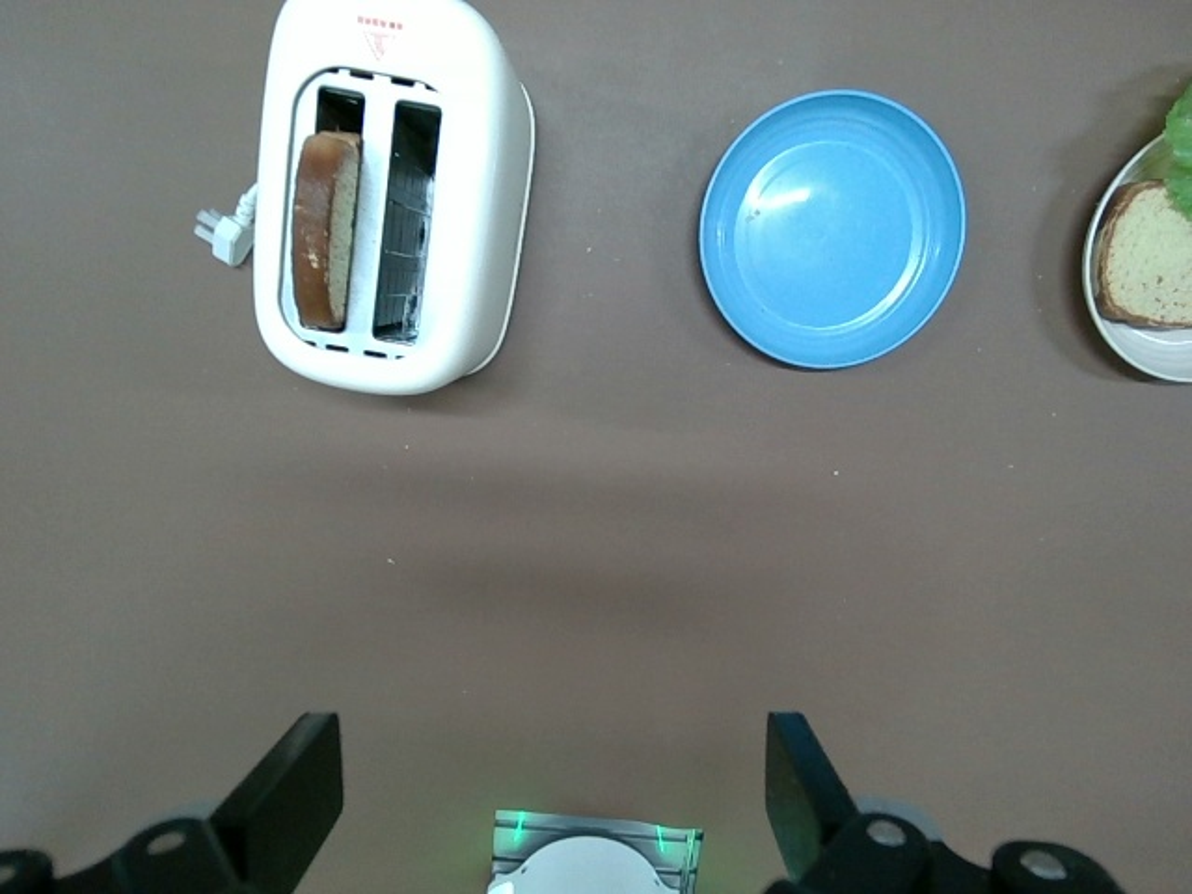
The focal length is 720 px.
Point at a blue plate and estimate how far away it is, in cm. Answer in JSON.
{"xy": [833, 203], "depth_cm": 54.3}
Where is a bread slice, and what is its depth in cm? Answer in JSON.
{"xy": [1144, 256], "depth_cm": 53.9}
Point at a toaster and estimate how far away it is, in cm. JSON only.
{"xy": [412, 75], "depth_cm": 38.1}
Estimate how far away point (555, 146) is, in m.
0.541
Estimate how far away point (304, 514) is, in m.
0.605
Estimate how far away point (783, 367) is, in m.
0.580
